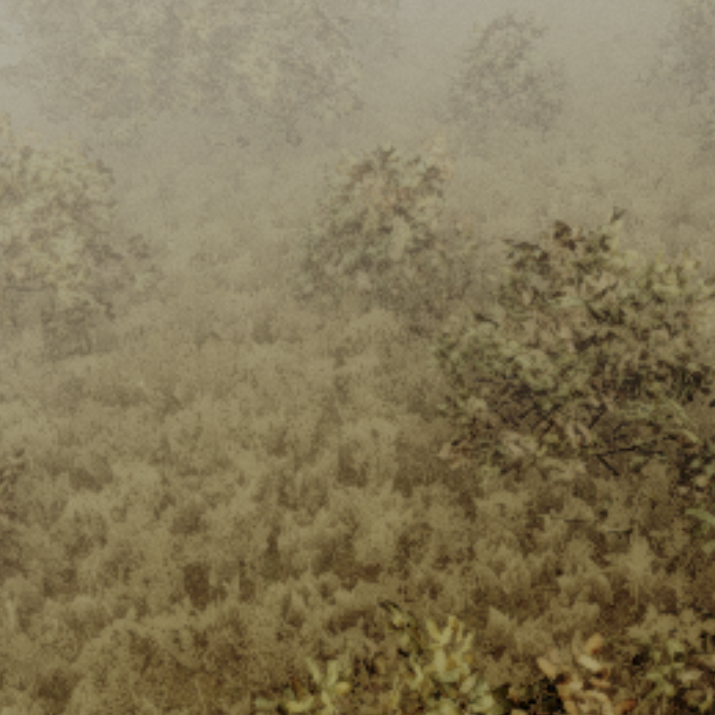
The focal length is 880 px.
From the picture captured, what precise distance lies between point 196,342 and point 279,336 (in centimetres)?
102

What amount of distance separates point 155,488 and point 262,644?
1978 millimetres

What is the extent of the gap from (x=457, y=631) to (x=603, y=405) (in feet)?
12.3

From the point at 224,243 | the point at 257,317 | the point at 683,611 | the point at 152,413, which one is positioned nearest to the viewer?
the point at 683,611

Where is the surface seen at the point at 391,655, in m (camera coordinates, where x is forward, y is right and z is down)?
(4.92, 0.20, 1.60)

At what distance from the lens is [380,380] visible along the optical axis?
30.6ft

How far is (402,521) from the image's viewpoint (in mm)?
7408

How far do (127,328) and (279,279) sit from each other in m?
2.00

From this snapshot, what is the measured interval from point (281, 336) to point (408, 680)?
6.30m

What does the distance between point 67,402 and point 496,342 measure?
5.29m

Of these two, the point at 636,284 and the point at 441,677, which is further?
the point at 636,284

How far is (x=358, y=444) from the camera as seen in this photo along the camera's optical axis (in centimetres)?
908

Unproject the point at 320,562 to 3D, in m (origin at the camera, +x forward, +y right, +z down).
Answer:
(7.70, -0.30, 1.72)

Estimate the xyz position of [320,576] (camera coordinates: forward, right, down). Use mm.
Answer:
(7345, -284, 1750)

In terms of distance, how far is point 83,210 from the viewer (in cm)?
1086

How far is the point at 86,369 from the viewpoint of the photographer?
35.2ft

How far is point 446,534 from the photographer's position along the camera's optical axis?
7546mm

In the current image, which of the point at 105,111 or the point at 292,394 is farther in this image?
the point at 105,111

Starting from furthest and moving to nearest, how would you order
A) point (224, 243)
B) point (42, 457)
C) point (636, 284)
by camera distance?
point (224, 243) → point (42, 457) → point (636, 284)

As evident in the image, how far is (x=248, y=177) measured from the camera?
46.9ft

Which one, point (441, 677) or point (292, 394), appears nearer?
point (441, 677)

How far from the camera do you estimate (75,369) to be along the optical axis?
9.98 metres

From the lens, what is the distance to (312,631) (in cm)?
655
